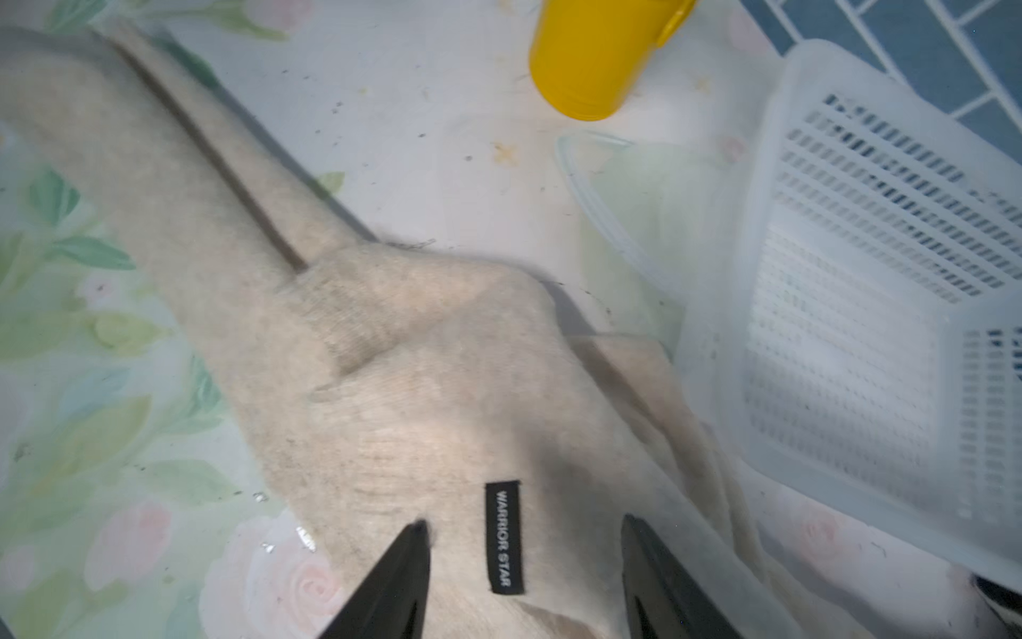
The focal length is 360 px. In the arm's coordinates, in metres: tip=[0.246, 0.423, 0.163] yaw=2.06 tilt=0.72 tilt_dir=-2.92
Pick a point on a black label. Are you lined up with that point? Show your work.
Black label: pixel (504, 535)
Where the gripper would land if lowered vertically: (482, 487)
Gap right in the image ≈ 0.009 m
Gap up in the image ≈ -0.017 m
Image right, in the arm's axes = (cos(yaw), sin(yaw)) = (cos(2.06), sin(2.06)) = (-0.470, 0.883)
Image up, in the arm's axes = (-sin(yaw), cos(yaw)) = (-0.883, -0.470)
Move = gap right × image right + gap up × image up = 0.009 × (-0.470, 0.883) + (-0.017) × (-0.883, -0.470) = (0.011, 0.016) m
Target = tip + move = (0.246, 0.423) + (0.011, 0.016) = (0.257, 0.439) m
Distance to move = √(0.011² + 0.016²) = 0.019 m
Lined up (within 0.02 m)? 0.019 < 0.02, so yes
